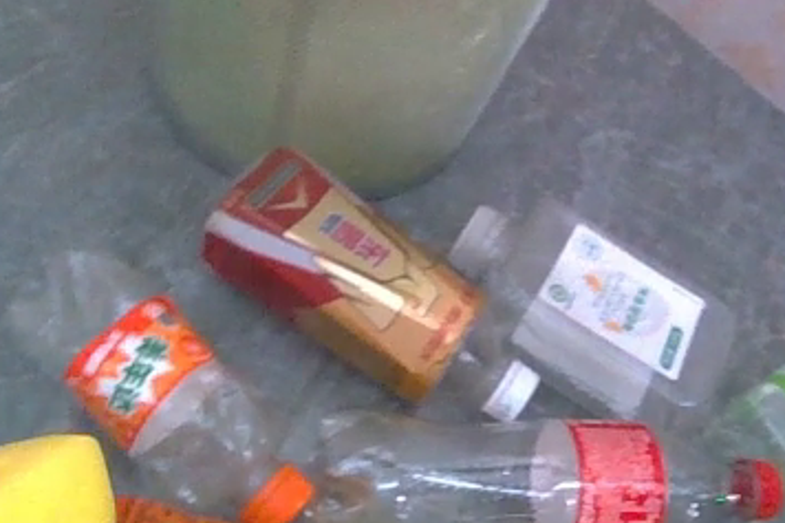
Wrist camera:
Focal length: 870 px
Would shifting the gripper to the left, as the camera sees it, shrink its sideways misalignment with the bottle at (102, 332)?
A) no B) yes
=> B)
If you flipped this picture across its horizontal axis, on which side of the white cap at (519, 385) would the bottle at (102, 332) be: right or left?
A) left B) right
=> A)
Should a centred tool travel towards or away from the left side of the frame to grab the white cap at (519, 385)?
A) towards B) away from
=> B)
